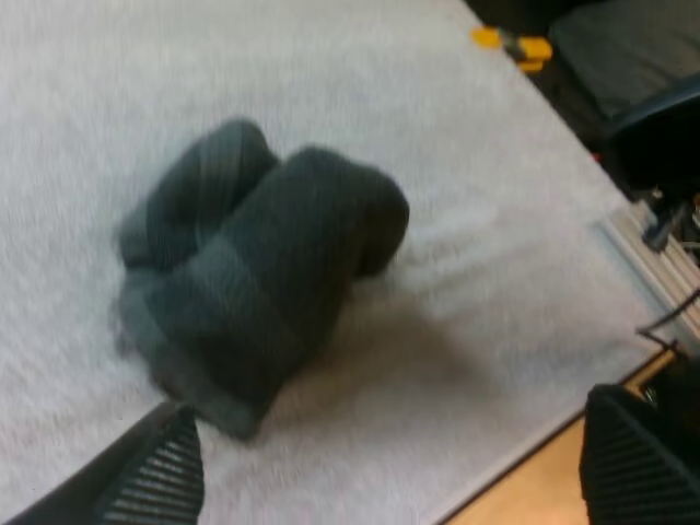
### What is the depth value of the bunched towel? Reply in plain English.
34.8 centimeters or so.

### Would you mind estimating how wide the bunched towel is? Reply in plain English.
roughly 14.1 centimeters

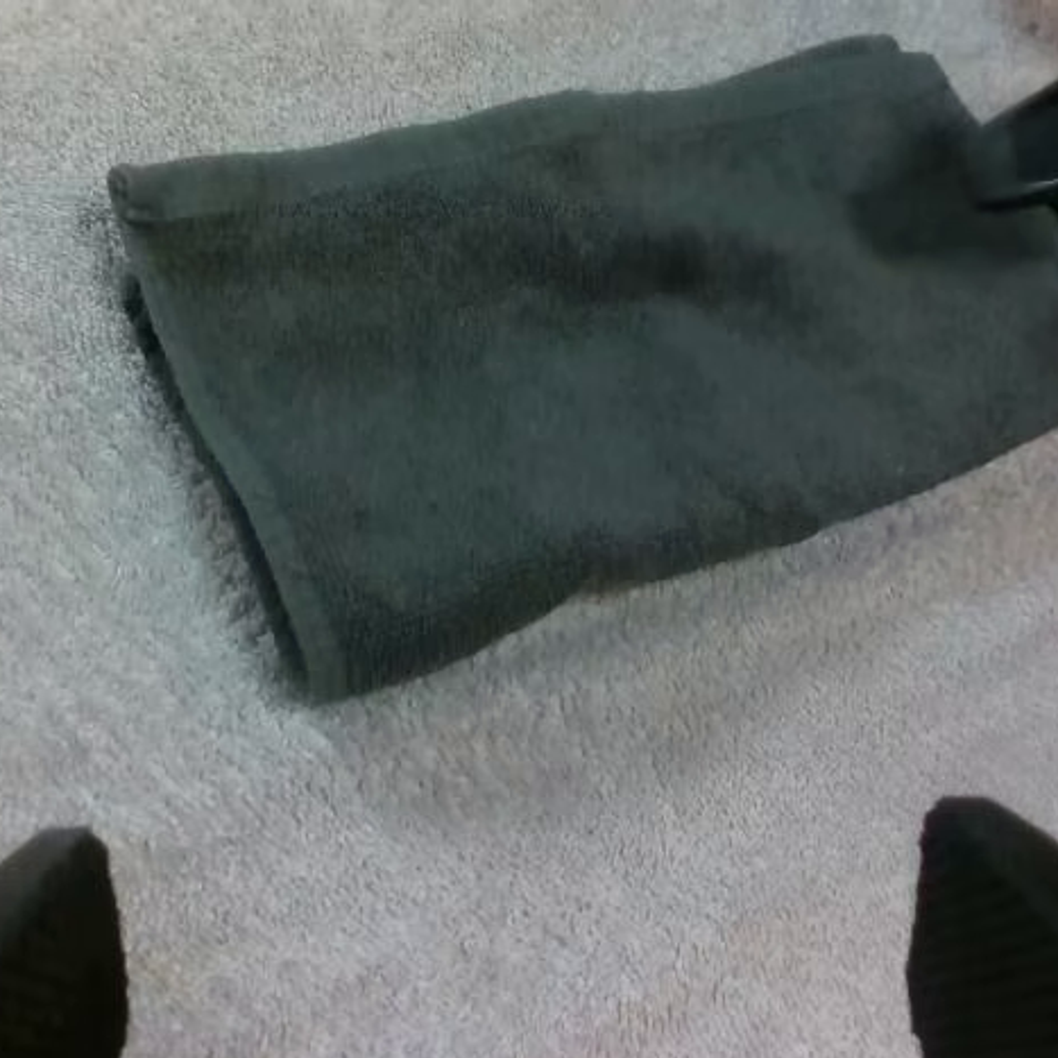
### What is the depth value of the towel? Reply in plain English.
37.8 centimeters or so.

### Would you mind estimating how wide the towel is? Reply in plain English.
roughly 14.2 centimeters

